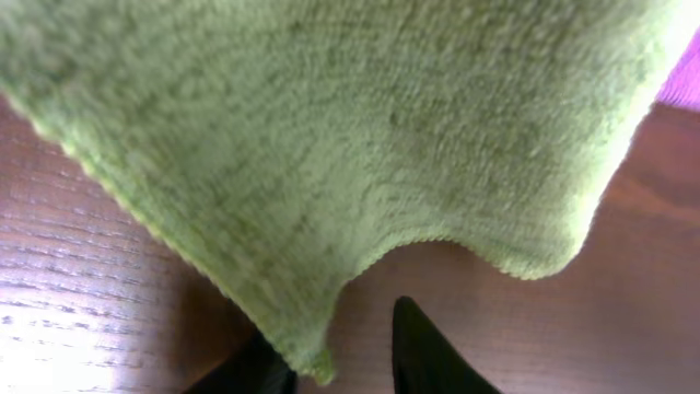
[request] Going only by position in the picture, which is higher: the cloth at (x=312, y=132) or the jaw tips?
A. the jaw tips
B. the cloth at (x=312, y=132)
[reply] B
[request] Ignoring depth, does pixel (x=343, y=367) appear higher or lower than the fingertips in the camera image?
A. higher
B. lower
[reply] B
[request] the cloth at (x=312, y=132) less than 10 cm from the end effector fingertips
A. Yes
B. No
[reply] A
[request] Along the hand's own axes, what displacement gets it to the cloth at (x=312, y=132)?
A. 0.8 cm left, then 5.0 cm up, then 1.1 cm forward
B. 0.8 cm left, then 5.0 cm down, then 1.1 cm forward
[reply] A
